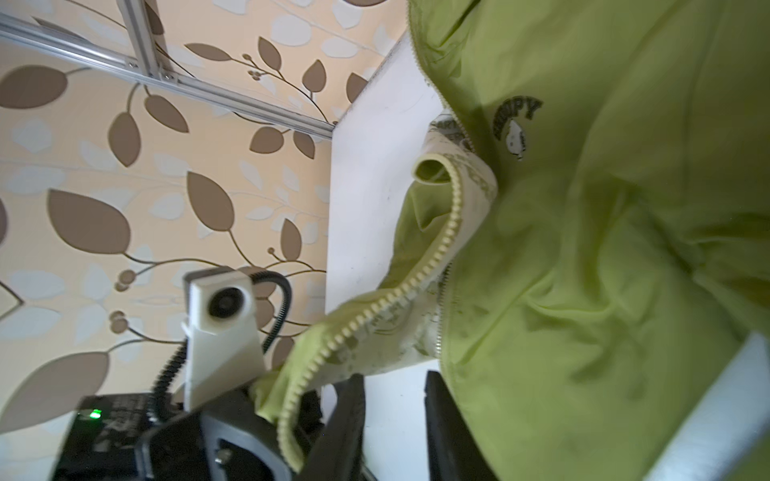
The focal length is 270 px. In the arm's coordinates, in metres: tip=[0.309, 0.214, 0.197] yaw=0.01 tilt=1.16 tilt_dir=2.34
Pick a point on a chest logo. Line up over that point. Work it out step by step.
Chest logo: pixel (516, 125)
Spot straight below the gripper: (596, 349)
Error right in the image ≈ -0.005 m
Error up in the image ≈ 0.144 m
Image right, in the arm's axes = (cos(yaw), sin(yaw)) = (cos(0.01), sin(0.01)) = (1.000, 0.010)
Image up, in the arm's axes = (-sin(yaw), cos(yaw)) = (-0.010, 1.000)
Move = error right · image right + error up · image up = -0.005 · (1.000, 0.010) + 0.144 · (-0.010, 1.000) = (-0.006, 0.144) m
Goal = tip + move = (0.309, 0.214) + (-0.006, 0.144) = (0.303, 0.358) m
Distance to move = √((-0.006)² + 0.144²) = 0.144 m
Lined up before the move (within 0.02 m)? 0.144 ≥ 0.02, so no
